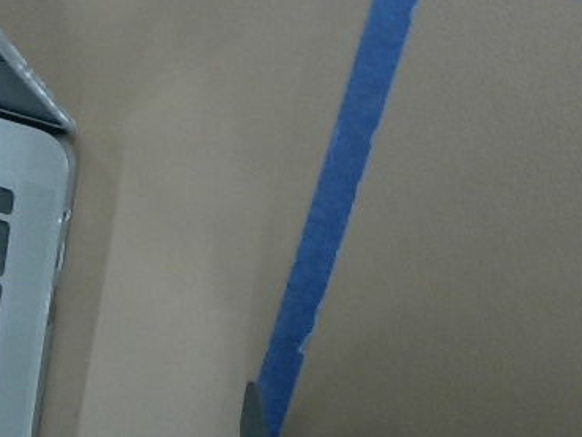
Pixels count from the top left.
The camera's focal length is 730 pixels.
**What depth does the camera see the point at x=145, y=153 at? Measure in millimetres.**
~190 millimetres

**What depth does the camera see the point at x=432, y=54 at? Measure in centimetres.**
~16.7 centimetres

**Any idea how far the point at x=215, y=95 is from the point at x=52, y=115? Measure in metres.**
~0.046 metres

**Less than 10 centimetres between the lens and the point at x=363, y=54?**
no

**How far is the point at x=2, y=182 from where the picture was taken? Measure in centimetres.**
~19.3 centimetres

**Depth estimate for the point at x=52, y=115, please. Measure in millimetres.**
~189 millimetres

